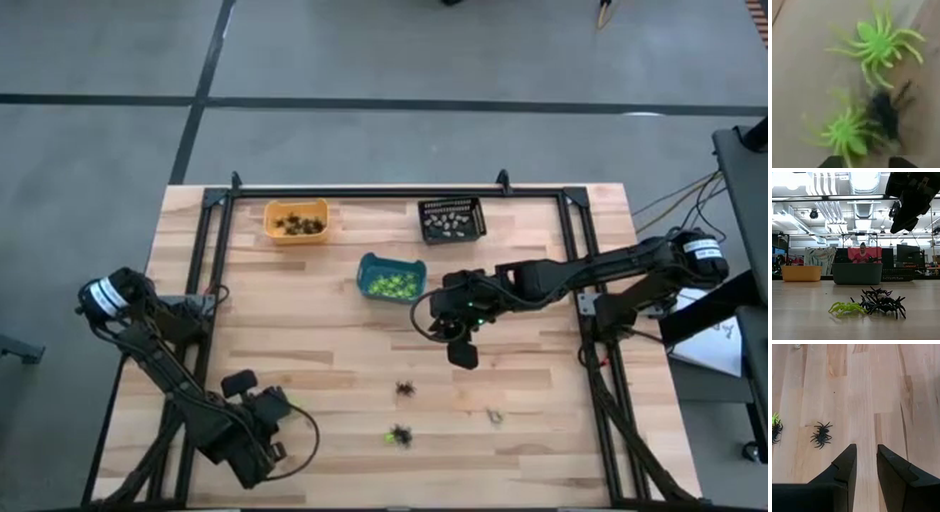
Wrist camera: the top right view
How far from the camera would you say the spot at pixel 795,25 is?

Depth: 12.9 cm.

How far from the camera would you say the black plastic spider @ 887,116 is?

Depth: 12.6 cm.

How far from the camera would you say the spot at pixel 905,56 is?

Depth: 12.6 cm.

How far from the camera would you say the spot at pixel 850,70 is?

Depth: 12.8 cm.

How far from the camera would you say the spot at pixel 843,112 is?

Depth: 12.8 cm.

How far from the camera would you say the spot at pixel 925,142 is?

Depth: 12.6 cm.

